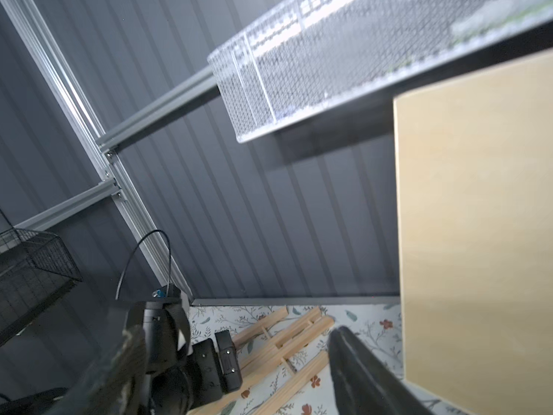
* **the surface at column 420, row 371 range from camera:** 0.299 meters
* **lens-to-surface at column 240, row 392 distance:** 0.417 meters
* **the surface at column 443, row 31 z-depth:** 0.246 meters
